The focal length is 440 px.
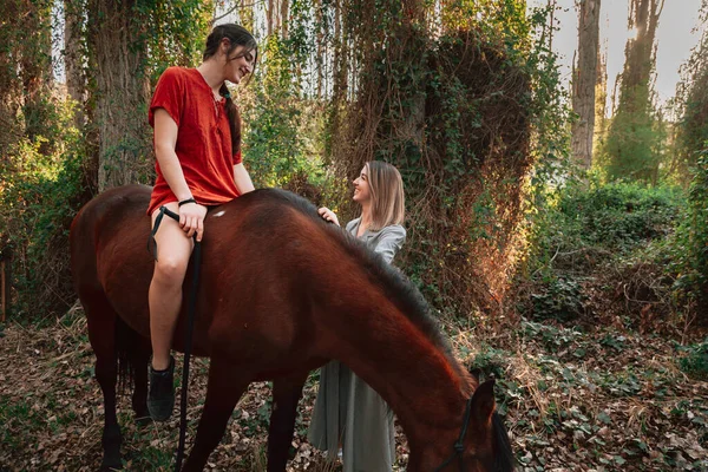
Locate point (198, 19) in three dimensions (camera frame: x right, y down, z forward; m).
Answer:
(-2.26, -3.16, 6.45)

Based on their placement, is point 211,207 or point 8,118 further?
point 8,118

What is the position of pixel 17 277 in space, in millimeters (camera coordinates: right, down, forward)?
(-4974, 619, 6535)

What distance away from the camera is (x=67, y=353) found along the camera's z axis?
5090mm

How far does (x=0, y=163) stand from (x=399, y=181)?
24.0ft

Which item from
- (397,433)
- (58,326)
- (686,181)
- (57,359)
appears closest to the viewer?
(397,433)

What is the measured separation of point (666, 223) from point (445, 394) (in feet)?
36.6

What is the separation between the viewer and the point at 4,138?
752cm

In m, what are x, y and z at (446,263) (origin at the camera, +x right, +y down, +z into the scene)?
(1.23, 0.37, 5.86)

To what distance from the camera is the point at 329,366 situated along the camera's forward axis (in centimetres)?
287

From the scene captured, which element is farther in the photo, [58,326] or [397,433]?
[58,326]

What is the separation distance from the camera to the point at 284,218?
2.14 metres

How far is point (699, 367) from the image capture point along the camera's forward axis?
434 centimetres

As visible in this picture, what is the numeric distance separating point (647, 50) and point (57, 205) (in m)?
26.6

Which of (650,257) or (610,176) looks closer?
(650,257)

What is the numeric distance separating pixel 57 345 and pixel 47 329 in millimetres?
665

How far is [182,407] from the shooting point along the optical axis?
2.21 metres

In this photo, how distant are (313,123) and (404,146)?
1.66 metres

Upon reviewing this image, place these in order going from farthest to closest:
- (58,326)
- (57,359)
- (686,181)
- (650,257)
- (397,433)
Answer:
(686,181) → (650,257) → (58,326) → (57,359) → (397,433)

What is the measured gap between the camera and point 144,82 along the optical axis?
232 inches

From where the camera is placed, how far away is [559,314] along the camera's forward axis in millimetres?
6531

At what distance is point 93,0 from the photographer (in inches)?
220

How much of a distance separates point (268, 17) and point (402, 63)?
527 inches
